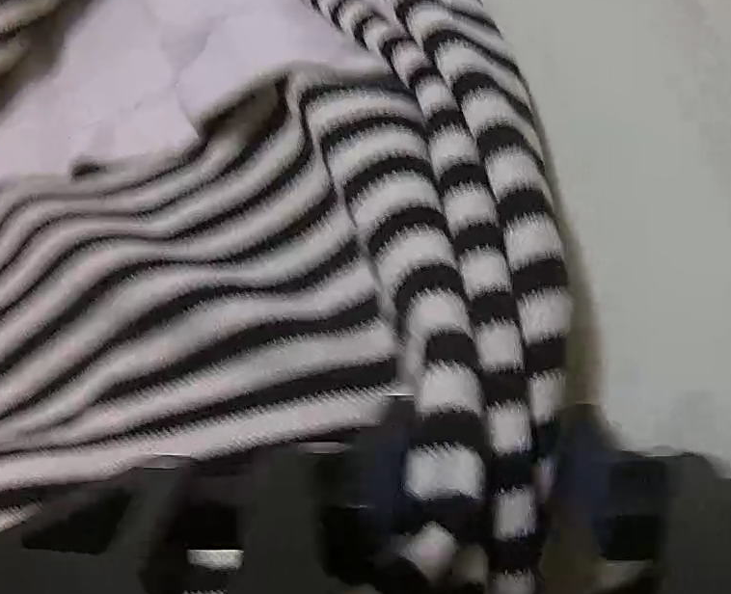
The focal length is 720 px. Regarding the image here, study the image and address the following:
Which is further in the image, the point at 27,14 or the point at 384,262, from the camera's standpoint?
the point at 27,14

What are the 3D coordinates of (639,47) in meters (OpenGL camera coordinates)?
(0.076, 0.070, -0.184)

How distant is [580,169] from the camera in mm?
179

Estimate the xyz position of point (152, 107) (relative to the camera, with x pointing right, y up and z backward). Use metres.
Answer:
(-0.069, 0.059, -0.219)

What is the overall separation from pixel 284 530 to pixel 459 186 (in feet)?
0.29

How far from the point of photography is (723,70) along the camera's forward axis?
0.17 metres

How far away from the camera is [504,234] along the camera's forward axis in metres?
0.14

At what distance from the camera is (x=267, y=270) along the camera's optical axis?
0.536 ft

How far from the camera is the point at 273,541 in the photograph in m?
0.08

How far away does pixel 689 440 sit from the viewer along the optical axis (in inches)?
5.95

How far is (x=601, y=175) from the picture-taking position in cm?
17.7

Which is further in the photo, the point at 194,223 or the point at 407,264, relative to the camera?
the point at 194,223

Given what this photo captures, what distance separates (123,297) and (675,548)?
5.52 inches

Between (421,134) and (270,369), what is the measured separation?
2.39 inches

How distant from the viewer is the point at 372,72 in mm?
169

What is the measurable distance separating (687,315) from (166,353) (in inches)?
4.80

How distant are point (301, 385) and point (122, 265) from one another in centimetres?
5.9

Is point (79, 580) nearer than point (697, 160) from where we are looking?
Yes

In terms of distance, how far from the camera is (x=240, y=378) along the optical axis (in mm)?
155

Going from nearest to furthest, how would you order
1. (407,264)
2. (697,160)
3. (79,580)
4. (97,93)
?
(79,580)
(407,264)
(697,160)
(97,93)

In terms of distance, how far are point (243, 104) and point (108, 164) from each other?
0.185 ft

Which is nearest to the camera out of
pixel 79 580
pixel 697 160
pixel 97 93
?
pixel 79 580

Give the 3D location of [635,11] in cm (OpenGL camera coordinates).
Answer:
(7.7, 8.3, -18.8)
